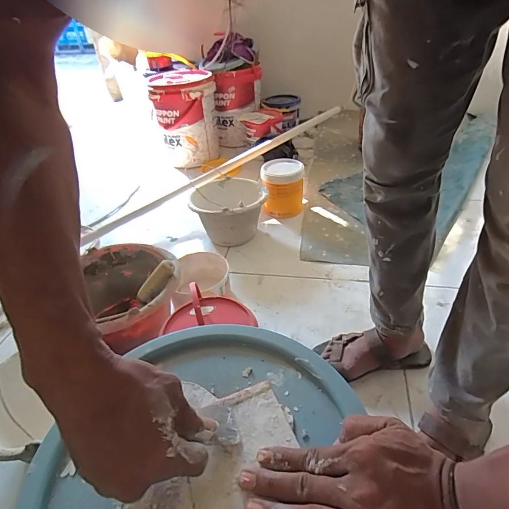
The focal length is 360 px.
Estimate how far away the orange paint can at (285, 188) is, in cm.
133.8
